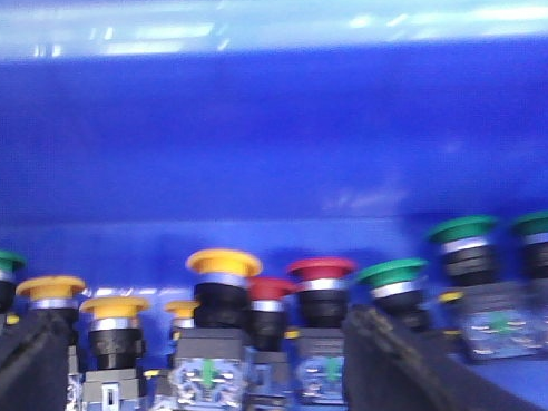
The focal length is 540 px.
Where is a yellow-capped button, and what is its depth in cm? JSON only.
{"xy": [111, 305], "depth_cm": 29.3}
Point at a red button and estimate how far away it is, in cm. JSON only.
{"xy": [322, 266], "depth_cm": 29.6}
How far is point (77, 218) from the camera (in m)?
0.340
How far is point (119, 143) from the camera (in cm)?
26.4
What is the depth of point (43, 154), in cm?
27.4
